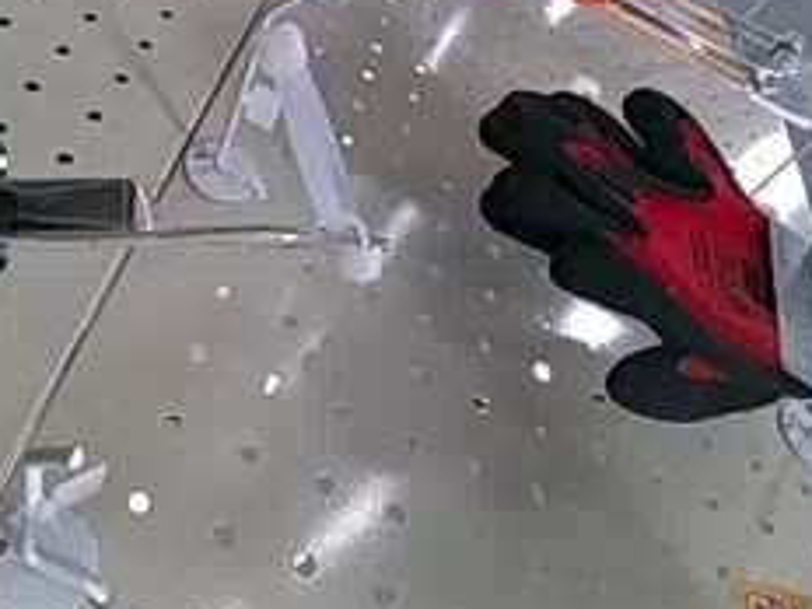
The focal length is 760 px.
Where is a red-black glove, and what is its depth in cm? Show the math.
Location: (628, 204)
Edges: (540, 95), (758, 404)
Apparent span = sqrt((758 - 540)^2 + (404 - 95)^2) = 378 px
Physical span: about 14.6 cm
Distance from the camera = focal length * physical span / apparent span = 760 * 14.6 / 378 = 29.4 cm
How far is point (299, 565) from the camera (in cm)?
24.6
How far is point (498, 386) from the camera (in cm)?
32.3
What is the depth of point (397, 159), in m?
0.390
